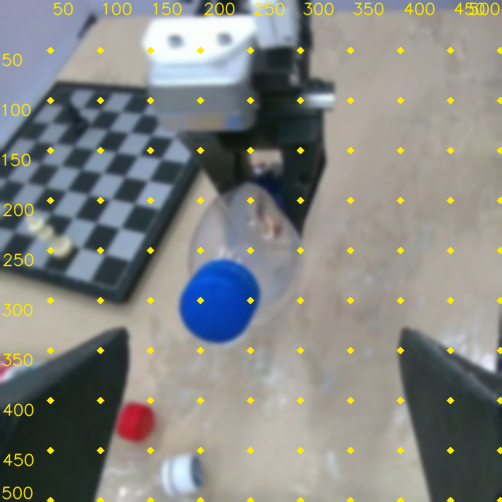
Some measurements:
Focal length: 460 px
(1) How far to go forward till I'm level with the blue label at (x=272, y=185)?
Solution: 13.8 centimeters
